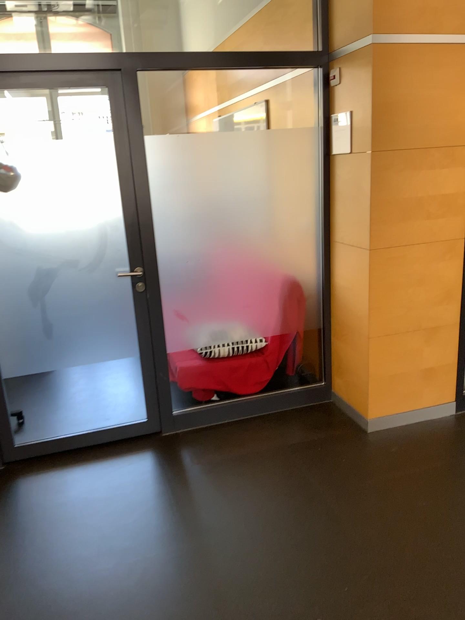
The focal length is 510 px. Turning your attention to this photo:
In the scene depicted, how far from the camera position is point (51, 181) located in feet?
8.79

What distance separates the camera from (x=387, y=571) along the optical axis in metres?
1.99

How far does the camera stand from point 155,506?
2.47 m

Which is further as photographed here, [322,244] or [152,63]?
[322,244]

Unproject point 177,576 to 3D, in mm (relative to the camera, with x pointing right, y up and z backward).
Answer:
(-216, -1082, -2037)

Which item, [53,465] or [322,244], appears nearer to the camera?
[53,465]

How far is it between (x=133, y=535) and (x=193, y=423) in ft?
3.11

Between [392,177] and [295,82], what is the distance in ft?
3.38

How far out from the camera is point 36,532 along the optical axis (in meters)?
2.33

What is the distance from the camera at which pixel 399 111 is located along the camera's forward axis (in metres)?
2.61

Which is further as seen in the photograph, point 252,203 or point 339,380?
point 339,380

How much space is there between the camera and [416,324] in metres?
2.95

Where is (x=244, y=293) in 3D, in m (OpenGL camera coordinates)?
(0.08, 0.06, -3.15)

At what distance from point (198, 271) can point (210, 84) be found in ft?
7.89

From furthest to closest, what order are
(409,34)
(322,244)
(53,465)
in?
(322,244), (53,465), (409,34)

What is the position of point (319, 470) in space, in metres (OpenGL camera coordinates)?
(0.46, -0.87, -2.67)

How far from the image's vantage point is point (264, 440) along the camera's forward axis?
300 cm

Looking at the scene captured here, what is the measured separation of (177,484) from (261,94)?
2797 mm

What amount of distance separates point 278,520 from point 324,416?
1050 mm

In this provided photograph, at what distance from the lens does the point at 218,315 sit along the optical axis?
3111mm

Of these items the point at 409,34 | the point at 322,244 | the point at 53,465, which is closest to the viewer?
the point at 409,34

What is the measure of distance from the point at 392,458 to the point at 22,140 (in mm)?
2526

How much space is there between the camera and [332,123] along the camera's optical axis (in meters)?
2.86
